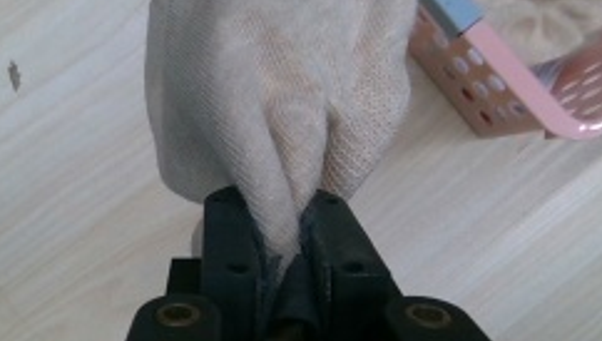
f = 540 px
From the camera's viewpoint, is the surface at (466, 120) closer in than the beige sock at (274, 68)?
no
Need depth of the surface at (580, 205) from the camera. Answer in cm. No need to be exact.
32
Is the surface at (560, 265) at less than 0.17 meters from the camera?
no
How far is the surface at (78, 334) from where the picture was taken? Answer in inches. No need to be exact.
11
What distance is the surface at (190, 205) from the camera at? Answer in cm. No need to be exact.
29
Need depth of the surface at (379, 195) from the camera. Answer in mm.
303
